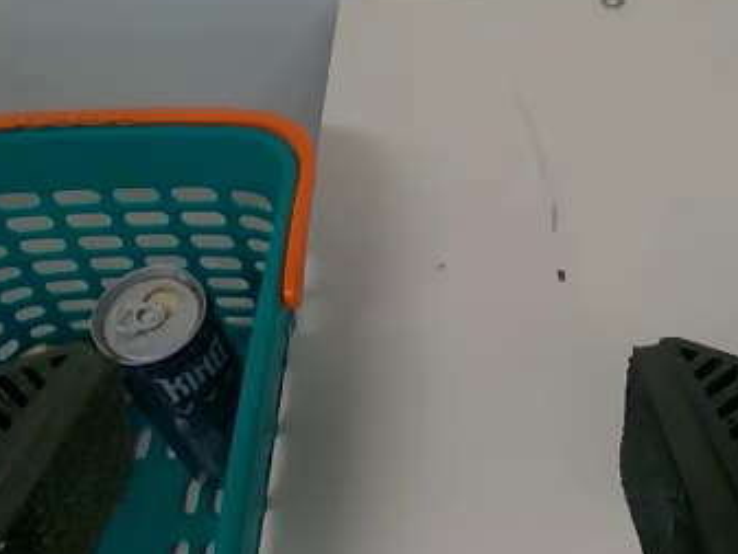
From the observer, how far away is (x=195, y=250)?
0.51 meters

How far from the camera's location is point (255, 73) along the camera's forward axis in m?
0.61

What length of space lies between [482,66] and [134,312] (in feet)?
0.79

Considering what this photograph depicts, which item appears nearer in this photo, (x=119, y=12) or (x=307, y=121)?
(x=119, y=12)

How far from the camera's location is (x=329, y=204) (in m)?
0.45

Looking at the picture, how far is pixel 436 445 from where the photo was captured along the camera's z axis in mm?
367

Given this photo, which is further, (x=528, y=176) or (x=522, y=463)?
(x=528, y=176)

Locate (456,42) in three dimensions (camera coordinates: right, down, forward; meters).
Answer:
(0.053, -0.139, 0.509)

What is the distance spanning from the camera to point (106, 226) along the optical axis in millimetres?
502

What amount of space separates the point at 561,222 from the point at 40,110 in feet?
1.39

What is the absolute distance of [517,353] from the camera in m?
0.39

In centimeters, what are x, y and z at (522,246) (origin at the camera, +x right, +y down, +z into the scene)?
(7.6, -1.5, 42.0)

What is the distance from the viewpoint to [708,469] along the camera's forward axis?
0.09 metres

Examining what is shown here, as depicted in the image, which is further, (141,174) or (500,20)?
(500,20)

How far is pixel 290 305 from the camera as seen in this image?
345 mm

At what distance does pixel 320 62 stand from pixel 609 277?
28.5 cm

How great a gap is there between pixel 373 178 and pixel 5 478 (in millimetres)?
373

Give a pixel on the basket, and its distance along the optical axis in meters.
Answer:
(281, 139), 0.409 meters
